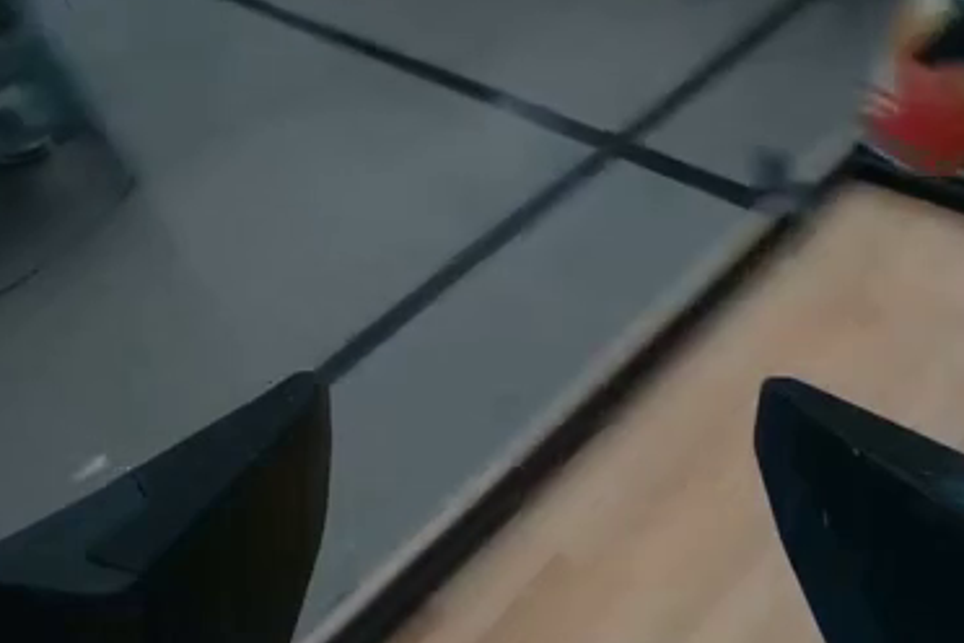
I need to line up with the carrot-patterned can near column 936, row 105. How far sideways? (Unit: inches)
9 inches right
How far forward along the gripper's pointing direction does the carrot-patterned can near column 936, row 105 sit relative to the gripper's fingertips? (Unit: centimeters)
~33 centimeters
